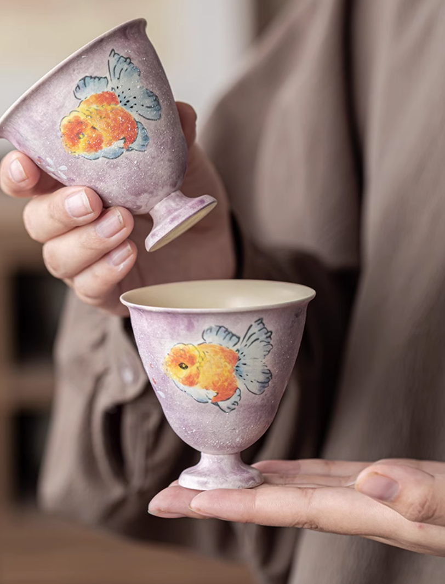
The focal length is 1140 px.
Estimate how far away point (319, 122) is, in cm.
61.6
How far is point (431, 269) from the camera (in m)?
0.506
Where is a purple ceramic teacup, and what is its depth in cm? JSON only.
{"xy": [219, 365], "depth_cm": 41.8}
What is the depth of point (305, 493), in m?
0.405
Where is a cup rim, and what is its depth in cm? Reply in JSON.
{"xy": [296, 302], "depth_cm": 41.9}
